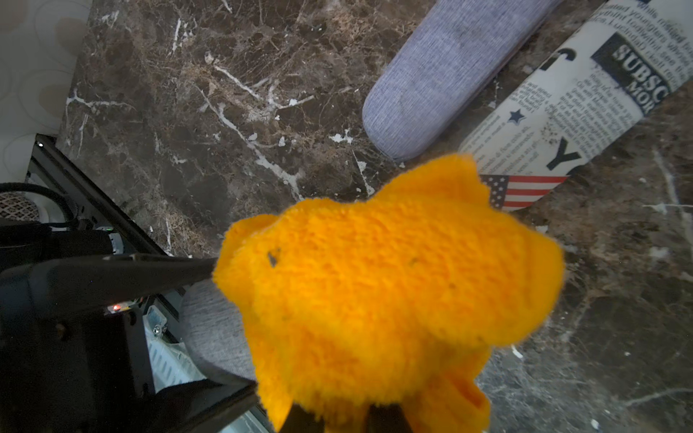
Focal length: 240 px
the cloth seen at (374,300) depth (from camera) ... 0.059 meters
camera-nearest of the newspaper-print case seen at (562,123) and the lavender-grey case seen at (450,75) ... the newspaper-print case
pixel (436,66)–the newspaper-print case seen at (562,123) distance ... 0.084 meters
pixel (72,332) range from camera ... 0.102 meters
